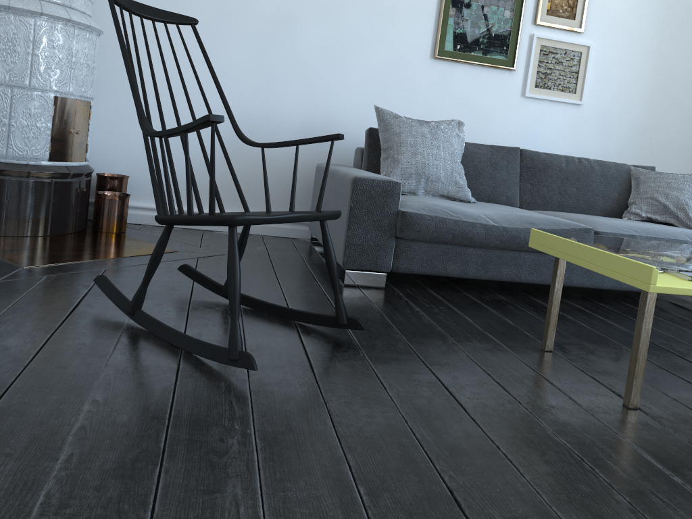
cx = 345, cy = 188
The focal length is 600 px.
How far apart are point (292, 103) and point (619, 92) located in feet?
7.30

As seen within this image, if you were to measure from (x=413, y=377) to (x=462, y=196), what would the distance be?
1.60m

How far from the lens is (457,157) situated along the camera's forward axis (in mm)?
3171

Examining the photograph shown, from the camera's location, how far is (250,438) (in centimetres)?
119

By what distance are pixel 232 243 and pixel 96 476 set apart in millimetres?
646

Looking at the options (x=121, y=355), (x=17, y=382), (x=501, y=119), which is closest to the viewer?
(x=17, y=382)

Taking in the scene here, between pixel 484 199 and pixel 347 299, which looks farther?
pixel 484 199

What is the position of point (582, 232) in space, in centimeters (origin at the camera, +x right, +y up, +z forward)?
(109, -20, 275)

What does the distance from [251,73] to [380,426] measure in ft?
8.53

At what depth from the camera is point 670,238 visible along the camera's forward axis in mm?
2863

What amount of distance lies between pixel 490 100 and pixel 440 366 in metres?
2.47

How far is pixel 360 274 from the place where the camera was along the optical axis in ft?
8.50

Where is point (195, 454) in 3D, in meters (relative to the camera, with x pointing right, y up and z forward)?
(-0.28, -0.50, 1.11)

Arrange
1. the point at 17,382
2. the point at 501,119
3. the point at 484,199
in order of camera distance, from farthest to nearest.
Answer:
the point at 501,119
the point at 484,199
the point at 17,382

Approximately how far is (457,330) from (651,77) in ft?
9.46

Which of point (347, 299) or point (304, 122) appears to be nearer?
point (347, 299)

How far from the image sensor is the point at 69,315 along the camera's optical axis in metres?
1.77

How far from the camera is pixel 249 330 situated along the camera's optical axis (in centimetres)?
185

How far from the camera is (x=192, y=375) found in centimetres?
146

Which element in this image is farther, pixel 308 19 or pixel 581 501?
pixel 308 19

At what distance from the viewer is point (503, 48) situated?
12.6 ft

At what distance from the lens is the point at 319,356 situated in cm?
170

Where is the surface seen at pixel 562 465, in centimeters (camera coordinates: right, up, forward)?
(45, -58, 124)
